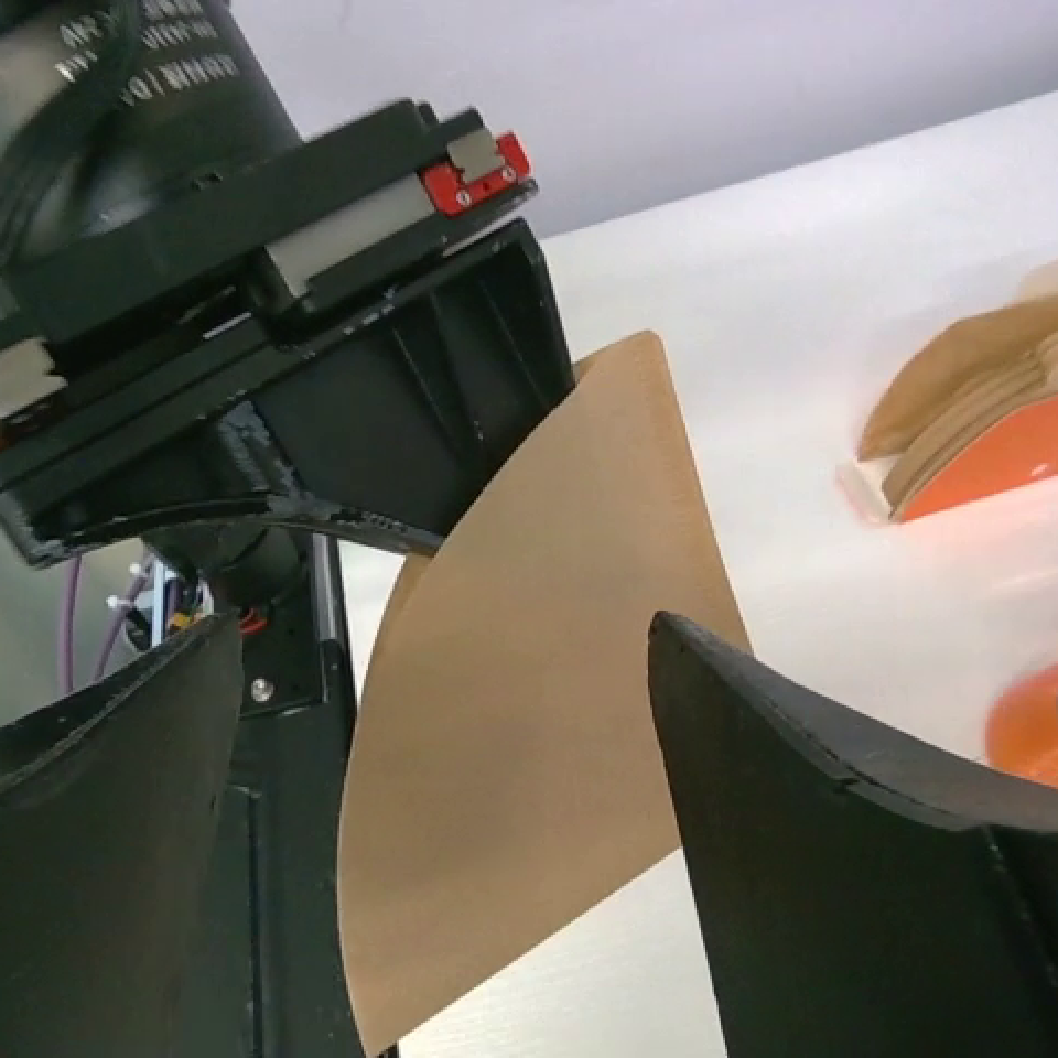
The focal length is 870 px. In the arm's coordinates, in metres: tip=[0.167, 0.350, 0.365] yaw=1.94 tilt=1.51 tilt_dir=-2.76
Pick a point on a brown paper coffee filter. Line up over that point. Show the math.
Brown paper coffee filter: at (505, 783)
Spot straight below the gripper: (459, 671)
Offset right in the image ≈ 0.005 m
Offset up in the image ≈ -0.015 m
Image right, in the arm's axes = (cos(yaw), sin(yaw)) = (cos(1.94), sin(1.94)) = (-0.361, 0.933)
Image up, in the arm's axes = (-sin(yaw), cos(yaw)) = (-0.933, -0.361)
Move = offset right * image right + offset up * image up = 0.005 * (-0.361, 0.933) + (-0.015) * (-0.933, -0.361) = (0.012, 0.010) m
Goal = tip + move = (0.167, 0.350) + (0.012, 0.010) = (0.179, 0.360) m
Length of the move = sqrt(0.012^2 + 0.010^2) = 0.016 m
Lined up before the move (within 0.02 m)? 0.016 < 0.02, so yes
